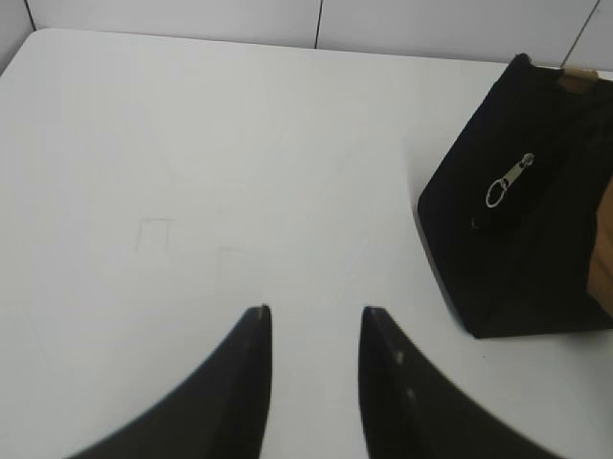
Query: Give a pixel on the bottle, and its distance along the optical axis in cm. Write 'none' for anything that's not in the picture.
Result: none
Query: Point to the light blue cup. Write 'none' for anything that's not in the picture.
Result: none
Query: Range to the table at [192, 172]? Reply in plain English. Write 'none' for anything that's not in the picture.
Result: The table at [192, 172] lies at roughly 50.0 cm from the camera.
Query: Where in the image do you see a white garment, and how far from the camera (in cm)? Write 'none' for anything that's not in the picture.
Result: none
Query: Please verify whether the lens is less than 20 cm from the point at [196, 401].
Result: Yes.
